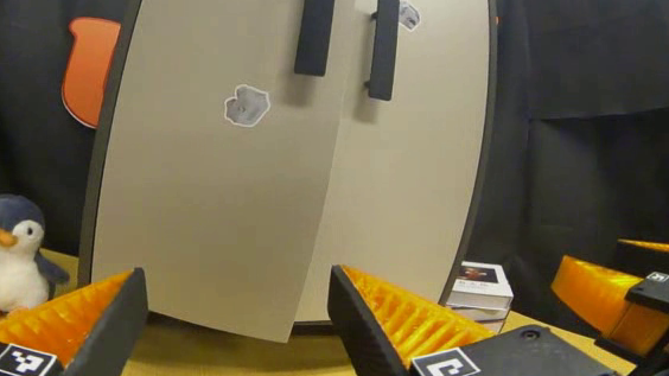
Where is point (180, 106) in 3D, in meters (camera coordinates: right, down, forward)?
(-0.148, -0.087, 0.337)

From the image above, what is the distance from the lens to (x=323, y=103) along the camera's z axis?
34.5 centimetres

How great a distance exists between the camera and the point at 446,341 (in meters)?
0.104

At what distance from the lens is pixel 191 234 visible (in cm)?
35.5

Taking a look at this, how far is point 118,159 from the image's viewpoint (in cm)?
34.0

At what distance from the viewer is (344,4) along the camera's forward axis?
33.2cm

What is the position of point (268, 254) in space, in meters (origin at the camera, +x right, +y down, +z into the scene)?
(-0.061, 0.075, 0.361)

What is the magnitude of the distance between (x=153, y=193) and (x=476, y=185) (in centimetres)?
42.5

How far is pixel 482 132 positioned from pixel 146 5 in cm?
47.6

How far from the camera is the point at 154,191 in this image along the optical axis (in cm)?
34.7

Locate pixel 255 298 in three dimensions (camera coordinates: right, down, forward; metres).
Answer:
(-0.073, 0.130, 0.367)

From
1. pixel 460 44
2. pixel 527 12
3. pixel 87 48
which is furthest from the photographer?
pixel 527 12

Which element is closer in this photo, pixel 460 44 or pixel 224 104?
pixel 224 104

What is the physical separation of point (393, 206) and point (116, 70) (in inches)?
14.41

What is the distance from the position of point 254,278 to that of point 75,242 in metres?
0.664

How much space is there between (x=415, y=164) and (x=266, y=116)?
215mm

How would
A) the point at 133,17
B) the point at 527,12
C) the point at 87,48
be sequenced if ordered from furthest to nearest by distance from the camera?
the point at 527,12
the point at 87,48
the point at 133,17

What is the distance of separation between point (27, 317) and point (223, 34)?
0.332 metres

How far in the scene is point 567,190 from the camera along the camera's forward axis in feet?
3.807

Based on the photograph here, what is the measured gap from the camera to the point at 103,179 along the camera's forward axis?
341 mm

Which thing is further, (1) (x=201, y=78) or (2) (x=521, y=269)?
(2) (x=521, y=269)

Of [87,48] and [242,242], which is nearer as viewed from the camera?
[242,242]

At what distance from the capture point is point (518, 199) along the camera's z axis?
128.1cm
